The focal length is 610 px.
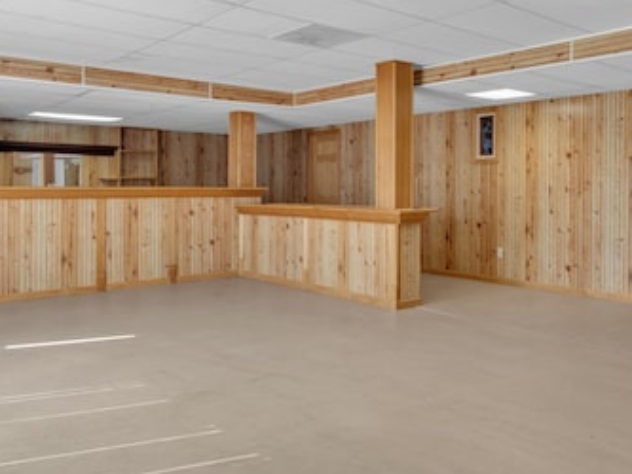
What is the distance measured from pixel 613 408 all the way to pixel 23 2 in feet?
14.6

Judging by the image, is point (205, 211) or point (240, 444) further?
point (205, 211)

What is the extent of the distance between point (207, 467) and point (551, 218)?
223 inches

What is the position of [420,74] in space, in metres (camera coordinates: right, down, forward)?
(1.10, -1.71, 6.23)

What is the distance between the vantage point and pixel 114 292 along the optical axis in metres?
7.19

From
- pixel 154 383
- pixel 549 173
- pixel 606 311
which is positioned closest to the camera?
pixel 154 383

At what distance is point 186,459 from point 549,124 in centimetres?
597

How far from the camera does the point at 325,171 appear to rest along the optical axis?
1077cm

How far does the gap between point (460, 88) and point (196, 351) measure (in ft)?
12.7

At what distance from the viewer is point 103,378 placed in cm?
388

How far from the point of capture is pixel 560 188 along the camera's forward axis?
700cm

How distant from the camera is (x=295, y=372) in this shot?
12.8ft

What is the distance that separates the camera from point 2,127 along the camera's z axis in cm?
1029

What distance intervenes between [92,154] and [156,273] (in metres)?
4.35

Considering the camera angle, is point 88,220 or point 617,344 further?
point 88,220

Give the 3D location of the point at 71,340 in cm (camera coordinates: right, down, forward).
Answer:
(-186, 78, 489)

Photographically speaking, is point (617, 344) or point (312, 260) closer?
point (617, 344)

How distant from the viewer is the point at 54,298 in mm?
6832

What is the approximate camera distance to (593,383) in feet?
11.8

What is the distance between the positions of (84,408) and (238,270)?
16.8ft

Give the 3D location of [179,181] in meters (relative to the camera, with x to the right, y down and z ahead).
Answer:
(-2.66, -1.12, 12.19)

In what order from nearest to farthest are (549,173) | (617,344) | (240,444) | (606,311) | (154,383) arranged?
(240,444) → (154,383) → (617,344) → (606,311) → (549,173)

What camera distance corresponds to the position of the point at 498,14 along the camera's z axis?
4.12 m
